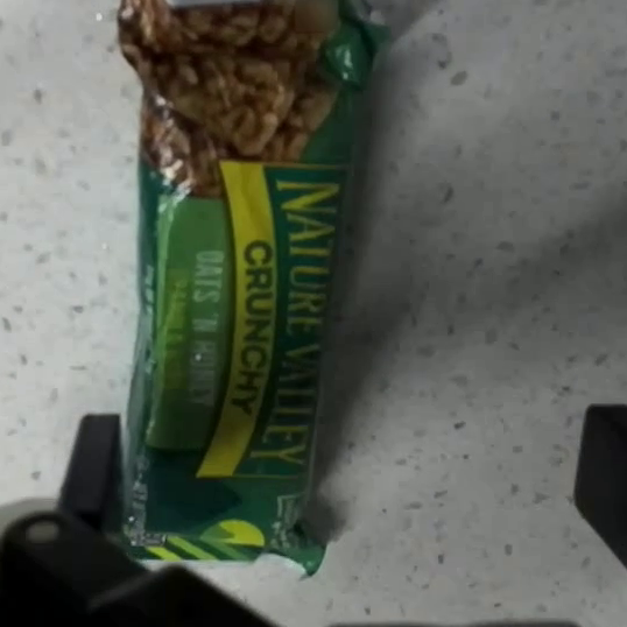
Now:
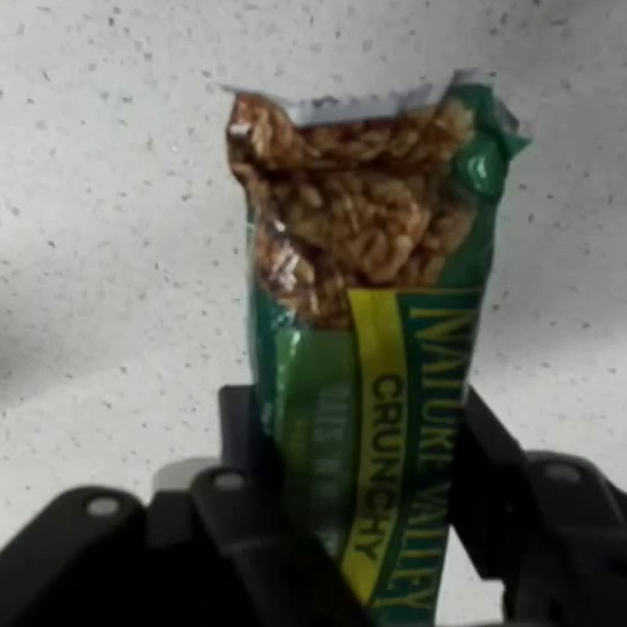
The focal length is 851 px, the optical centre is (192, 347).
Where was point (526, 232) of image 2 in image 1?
out of view
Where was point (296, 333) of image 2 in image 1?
moved
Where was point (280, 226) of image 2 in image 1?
moved
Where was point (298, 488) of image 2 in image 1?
moved
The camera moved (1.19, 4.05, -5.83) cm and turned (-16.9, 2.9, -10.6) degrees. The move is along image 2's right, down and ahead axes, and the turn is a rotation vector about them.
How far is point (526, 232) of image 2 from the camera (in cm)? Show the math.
Match in image 1: out of view, so can't triangulate
Depth by eye ≈ 28.0 cm
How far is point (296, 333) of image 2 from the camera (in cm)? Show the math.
Match in image 1: it moved, so can't triangulate
Depth by eye ≈ 13.2 cm
